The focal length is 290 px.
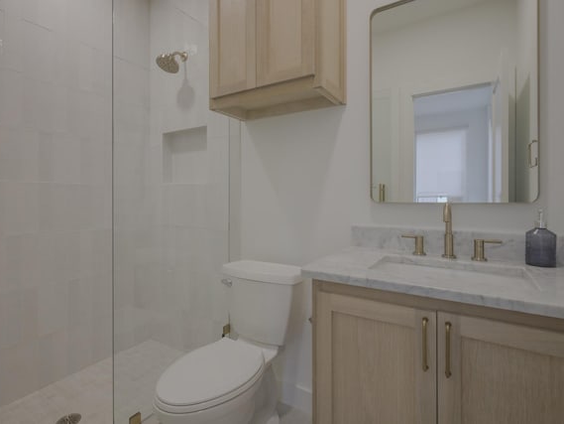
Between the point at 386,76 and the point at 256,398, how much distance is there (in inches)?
67.6

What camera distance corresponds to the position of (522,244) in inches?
45.8

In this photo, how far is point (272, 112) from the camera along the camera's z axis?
164cm

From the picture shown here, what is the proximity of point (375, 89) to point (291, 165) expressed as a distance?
560mm

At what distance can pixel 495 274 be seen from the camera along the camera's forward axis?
1.10m

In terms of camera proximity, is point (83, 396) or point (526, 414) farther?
point (83, 396)

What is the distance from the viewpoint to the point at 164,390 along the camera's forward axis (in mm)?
1021

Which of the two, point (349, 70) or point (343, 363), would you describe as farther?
point (349, 70)

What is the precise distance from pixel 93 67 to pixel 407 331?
7.83 feet

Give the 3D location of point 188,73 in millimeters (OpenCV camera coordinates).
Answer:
(-592, -871, 1790)

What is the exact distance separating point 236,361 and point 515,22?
1.79 meters

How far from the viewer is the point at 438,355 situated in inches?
33.8

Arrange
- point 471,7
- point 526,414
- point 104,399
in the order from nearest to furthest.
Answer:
point 526,414 → point 471,7 → point 104,399

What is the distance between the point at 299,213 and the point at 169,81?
115cm

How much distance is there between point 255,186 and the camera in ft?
5.78

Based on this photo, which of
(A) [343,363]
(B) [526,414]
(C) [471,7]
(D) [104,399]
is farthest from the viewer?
(D) [104,399]

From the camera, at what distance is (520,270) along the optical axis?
1060 millimetres

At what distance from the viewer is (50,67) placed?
1.70m

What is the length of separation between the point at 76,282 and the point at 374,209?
75.6 inches

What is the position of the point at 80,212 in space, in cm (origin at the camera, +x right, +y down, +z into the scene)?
(-135, 1, 186)

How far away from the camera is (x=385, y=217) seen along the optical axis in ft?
4.67

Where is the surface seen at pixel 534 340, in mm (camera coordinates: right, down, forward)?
(637, 323, 752)

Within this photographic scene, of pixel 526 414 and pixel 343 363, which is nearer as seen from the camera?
pixel 526 414
